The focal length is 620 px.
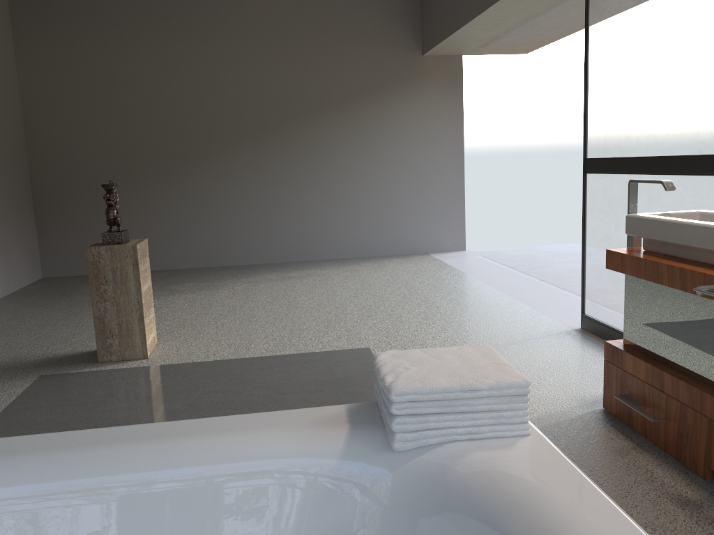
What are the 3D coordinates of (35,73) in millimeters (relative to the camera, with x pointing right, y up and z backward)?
(-3435, 2011, -6614)

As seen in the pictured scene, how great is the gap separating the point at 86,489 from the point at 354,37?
6.50 m

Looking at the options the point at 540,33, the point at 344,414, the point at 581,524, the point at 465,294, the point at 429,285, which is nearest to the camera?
the point at 581,524

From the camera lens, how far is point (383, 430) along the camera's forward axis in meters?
1.42

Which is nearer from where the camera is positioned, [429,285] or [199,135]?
[429,285]

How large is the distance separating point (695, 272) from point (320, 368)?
6.48ft

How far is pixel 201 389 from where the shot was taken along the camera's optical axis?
10.4 feet

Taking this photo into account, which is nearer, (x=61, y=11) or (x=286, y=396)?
(x=286, y=396)

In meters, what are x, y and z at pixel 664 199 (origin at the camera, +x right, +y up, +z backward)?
(2.57, 0.52, -5.16)

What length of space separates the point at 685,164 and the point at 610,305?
5.89 meters

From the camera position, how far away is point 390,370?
4.71 feet

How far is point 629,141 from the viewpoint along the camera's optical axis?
5503 millimetres

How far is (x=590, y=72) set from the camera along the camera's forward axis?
20.2 feet

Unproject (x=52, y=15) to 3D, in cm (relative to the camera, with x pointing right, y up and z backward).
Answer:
(-323, 261, -656)

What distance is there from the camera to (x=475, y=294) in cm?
512

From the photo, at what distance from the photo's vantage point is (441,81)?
725 cm

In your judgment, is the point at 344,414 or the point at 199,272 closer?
the point at 344,414

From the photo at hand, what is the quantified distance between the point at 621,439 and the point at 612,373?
306 mm

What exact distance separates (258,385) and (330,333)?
100 centimetres

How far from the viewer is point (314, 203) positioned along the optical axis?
7249 mm

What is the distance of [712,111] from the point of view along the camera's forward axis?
470cm

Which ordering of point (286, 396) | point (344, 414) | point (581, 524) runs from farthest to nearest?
1. point (286, 396)
2. point (344, 414)
3. point (581, 524)

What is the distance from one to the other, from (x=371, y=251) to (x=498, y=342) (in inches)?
149
